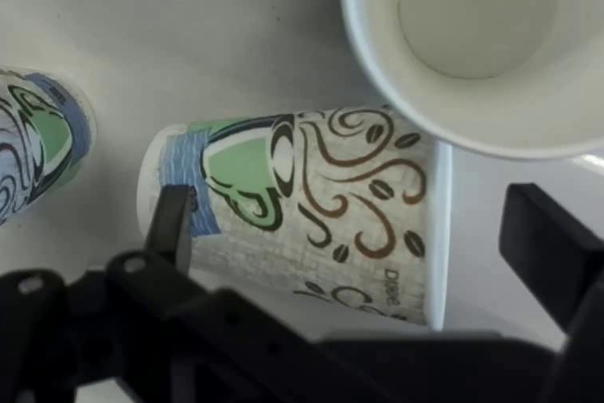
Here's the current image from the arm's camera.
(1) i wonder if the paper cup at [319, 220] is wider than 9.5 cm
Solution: no
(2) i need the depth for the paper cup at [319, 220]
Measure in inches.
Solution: Estimated at 8.0 in.
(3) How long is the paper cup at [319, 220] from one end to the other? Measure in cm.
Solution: Approximately 11.9 cm.
